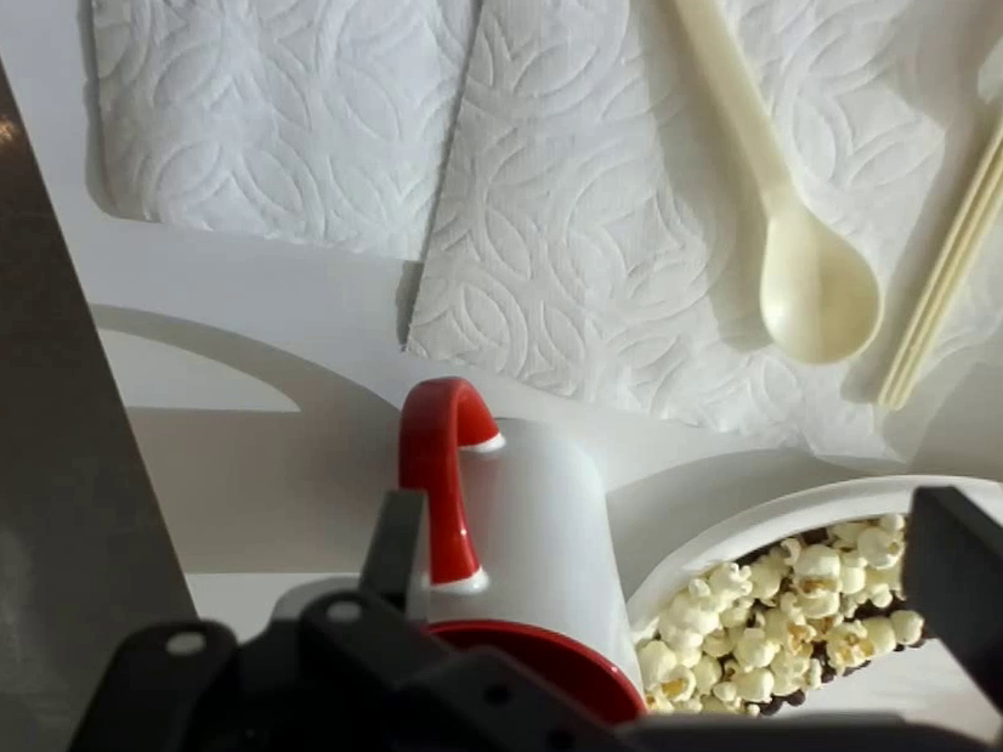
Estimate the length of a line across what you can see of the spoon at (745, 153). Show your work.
Real span ≈ 11.2 cm
Endpoints: (684, 30), (847, 356)
Span in the image = √((847 − 684)² + (356 − 30)²) = 364 px
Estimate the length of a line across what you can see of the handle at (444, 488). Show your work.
Real span ≈ 5.8 cm
Endpoints: (434, 587), (457, 378)
Span in the image = √((457 − 434)² + (587 − 378)²) = 210 px
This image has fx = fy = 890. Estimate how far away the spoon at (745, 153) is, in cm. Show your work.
Depth = focal length × real span / span in the image = 890 × 11.2 / 364 = 27.4 cm
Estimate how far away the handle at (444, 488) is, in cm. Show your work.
Depth = focal length × real span / span in the image = 890 × 5.8 / 210 = 24.6 cm
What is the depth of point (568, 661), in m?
0.22
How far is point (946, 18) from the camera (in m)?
0.24
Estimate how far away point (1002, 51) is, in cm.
24.1
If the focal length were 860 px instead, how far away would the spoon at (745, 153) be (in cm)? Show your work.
Depth = focal length × real span / span in the image = 860 × 11.2 / 364 = 26.5 cm
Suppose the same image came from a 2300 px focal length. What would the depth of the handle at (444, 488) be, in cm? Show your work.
Depth = focal length × real span / span in the image = 2300 × 5.8 / 210 = 63.5 cm
